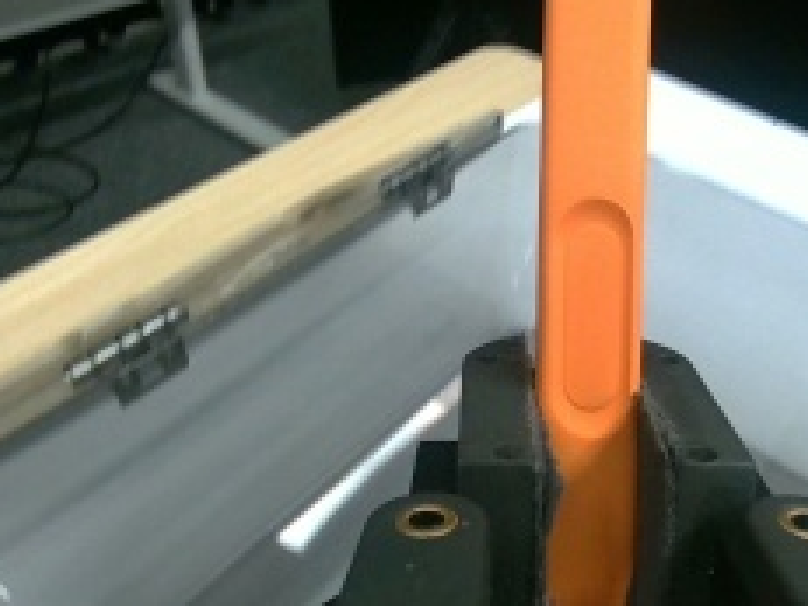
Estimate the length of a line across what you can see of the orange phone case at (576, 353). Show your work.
Actual size ≈ 1.2 cm
Edge pixels: (538, 352), (636, 355)
Apparent size = √((636 − 538)² + (355 − 352)²) = 98 px
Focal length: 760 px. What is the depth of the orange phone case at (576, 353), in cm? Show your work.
Depth = focal length × actual size ÷ apparent size = 760 × 1.2 ÷ 98 = 9.3 cm
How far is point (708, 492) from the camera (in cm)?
7.7
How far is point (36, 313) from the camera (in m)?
0.342
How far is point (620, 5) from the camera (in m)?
0.086
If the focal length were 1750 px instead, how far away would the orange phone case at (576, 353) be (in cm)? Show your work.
Depth = focal length × actual size ÷ apparent size = 1750 × 1.2 ÷ 98 = 21.4 cm
